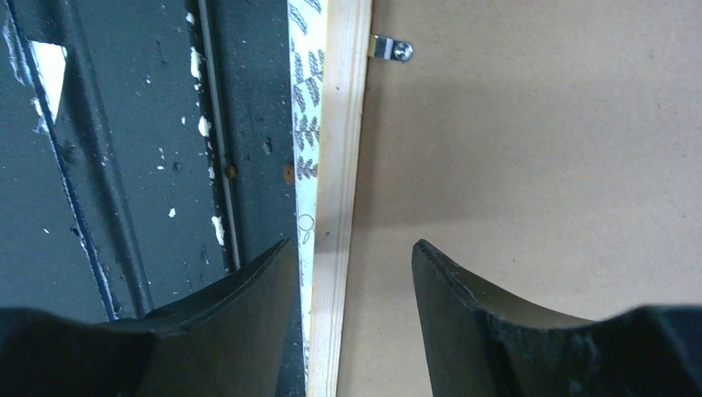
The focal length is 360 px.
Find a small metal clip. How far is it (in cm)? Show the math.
Location: (388, 49)
Endpoints: (369, 45), (411, 53)
Span in pixels = √((411 - 369)² + (53 - 45)²) = 43 px
Actual span ≈ 1.7 cm
Depth = focal length × actual span / span in pixels = 360 × 1.7 / 43 = 14.2 cm
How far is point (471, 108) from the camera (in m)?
0.144
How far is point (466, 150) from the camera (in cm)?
15.1
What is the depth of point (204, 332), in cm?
6.2
